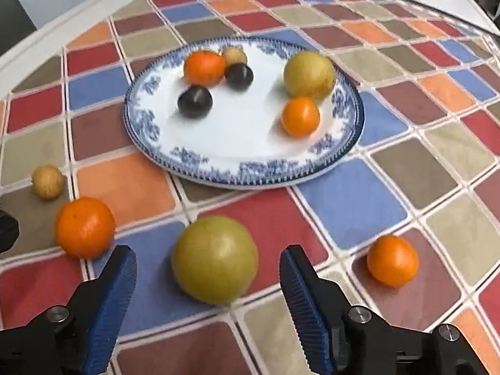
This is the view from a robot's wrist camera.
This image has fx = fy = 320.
1. A vertical line starts at the photo's centre and slides sideways. To reach a side edge without ever crossing the small orange at x=85, y=226, which way should it slide, left or right?
(A) left
(B) right
(B)
2. If the robot grabbed the small yellow fruit at x=46, y=179 when it meant to grab the large yellow-green fruit at x=216, y=254, did it err to the right or left?
(A) left
(B) right
(A)
3. Does nudging the small yellow fruit at x=46, y=179 toward the right edge of the picture mean closing in on the large yellow-green fruit at x=216, y=254 sideways?
(A) no
(B) yes
(B)
